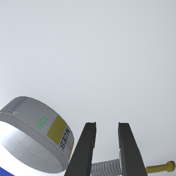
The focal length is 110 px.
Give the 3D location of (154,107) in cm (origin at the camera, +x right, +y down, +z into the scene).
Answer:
(5.4, 1.5, 7.5)

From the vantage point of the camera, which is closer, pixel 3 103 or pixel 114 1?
pixel 114 1

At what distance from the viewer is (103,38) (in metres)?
0.06

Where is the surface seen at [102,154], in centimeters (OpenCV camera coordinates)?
(1.5, 7.8, 10.9)

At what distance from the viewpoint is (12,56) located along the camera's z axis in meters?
0.08

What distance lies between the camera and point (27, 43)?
0.07 meters

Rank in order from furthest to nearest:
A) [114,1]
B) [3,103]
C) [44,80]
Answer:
[3,103], [44,80], [114,1]

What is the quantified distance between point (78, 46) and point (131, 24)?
36 millimetres

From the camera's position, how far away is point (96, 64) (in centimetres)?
7.0

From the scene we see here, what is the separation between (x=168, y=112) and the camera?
0.243 feet

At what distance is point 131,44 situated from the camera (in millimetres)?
60

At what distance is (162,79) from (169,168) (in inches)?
5.65

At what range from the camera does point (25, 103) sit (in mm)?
77

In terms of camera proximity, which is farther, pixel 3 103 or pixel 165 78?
pixel 3 103

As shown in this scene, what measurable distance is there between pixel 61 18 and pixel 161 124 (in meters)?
0.12

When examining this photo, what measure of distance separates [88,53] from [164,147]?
134 mm

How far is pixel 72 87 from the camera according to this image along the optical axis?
7.9cm
